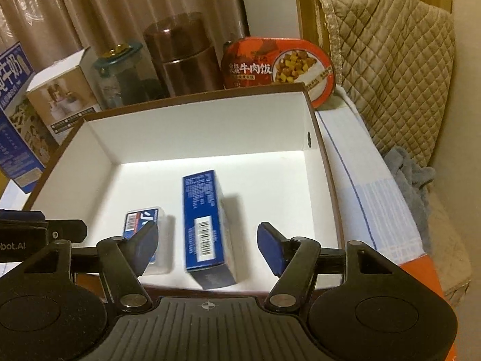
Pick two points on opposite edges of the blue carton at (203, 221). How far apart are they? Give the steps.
Actual span ≈ 13.1 cm
Endpoints: (197, 173), (212, 288)
Span in pixels = √((212 - 197)² + (288 - 173)²) = 116 px
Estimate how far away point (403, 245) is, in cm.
22.8
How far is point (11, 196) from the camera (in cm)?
47.5
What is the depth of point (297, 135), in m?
0.34
